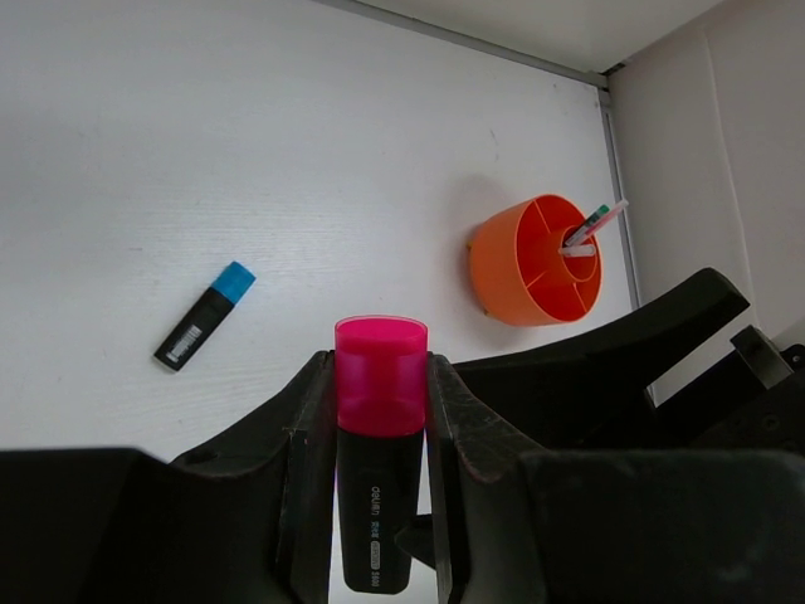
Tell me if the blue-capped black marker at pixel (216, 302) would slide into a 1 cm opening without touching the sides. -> Nope.
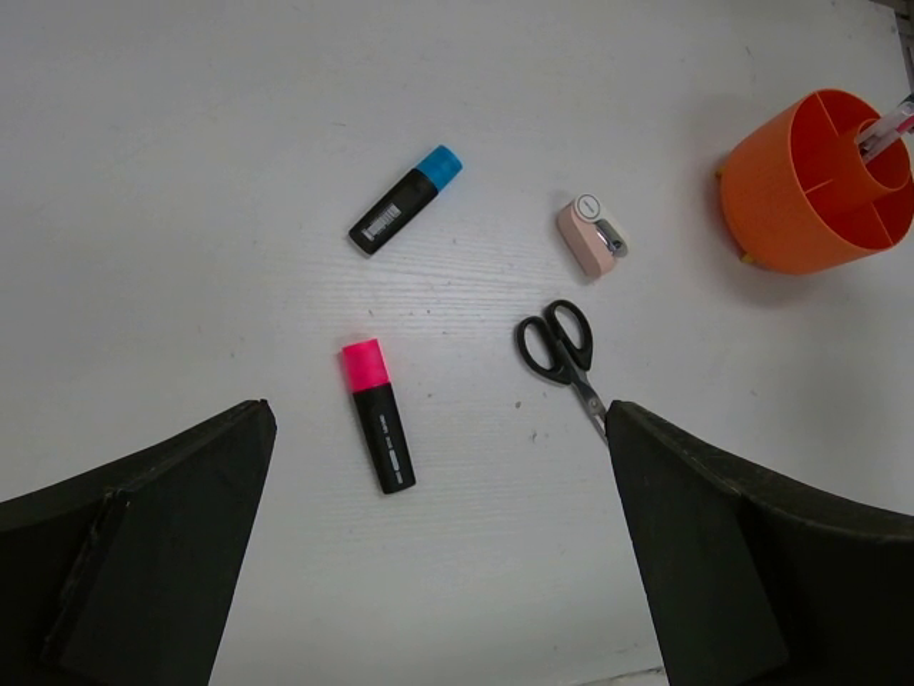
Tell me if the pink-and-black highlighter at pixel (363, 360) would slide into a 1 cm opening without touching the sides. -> Nope.
